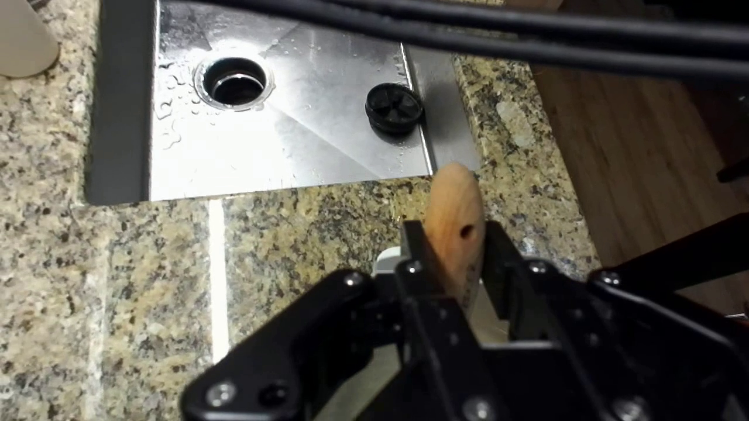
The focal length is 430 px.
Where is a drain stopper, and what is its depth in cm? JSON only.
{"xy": [395, 107], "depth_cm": 63.2}
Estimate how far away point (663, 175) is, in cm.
155.1
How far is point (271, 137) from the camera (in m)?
0.618
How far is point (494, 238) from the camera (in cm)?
15.4
